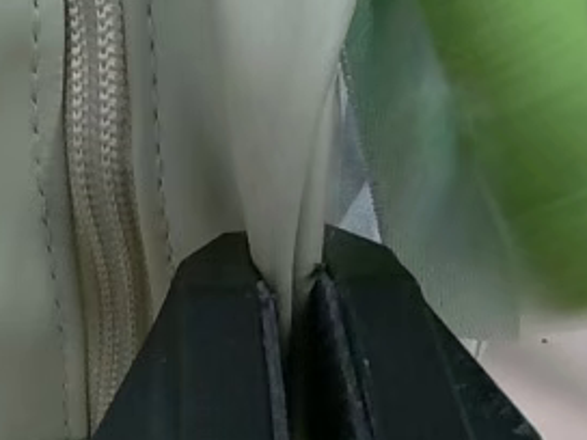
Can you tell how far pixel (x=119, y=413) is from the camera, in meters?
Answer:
Approx. 0.066m
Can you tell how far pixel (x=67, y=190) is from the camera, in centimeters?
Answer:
Approx. 10.2cm
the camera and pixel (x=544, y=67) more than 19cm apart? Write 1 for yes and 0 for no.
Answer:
0
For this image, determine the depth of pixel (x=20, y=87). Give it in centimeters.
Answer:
Approx. 9.8cm
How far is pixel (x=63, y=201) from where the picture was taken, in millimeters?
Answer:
Approx. 103mm
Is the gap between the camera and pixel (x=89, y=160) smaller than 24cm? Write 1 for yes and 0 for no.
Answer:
1
